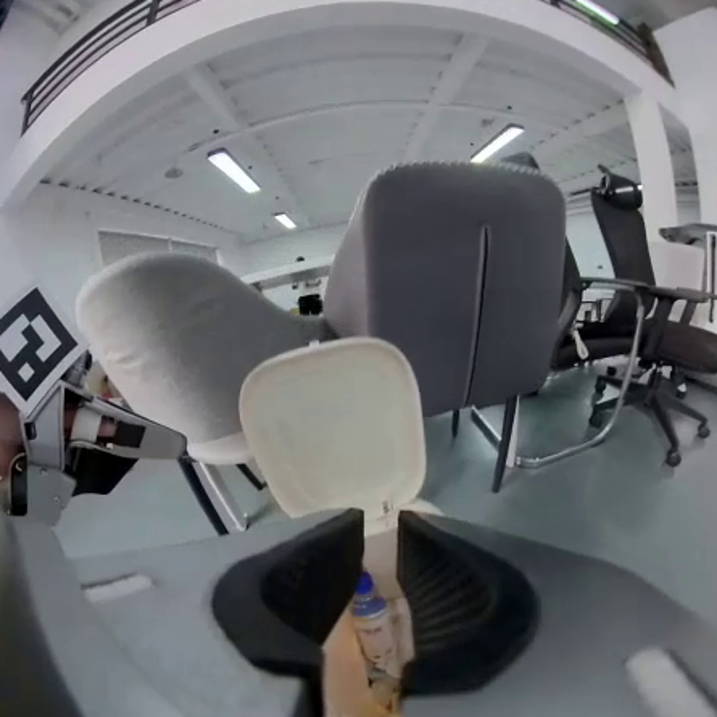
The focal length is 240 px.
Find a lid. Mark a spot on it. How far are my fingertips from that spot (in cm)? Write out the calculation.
Where the fingertips would meet: at (364, 505), depth ≈ 10.7 cm
Lid: at (332, 416), depth ≈ 25.3 cm
Forward = object depth − fingertip depth = 25.3 − 10.7 = 14.6 cm
Right of the fingertips ≈ -4.3 cm
Down from the fingertips ≈ -2.6 cm
Total distance = √(forward² + right² + down²) = √(14.6² + (-4.3)² + (-2.6)²) = 15.4 cm
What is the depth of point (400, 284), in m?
0.30
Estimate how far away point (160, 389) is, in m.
0.25
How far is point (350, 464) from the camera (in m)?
0.28
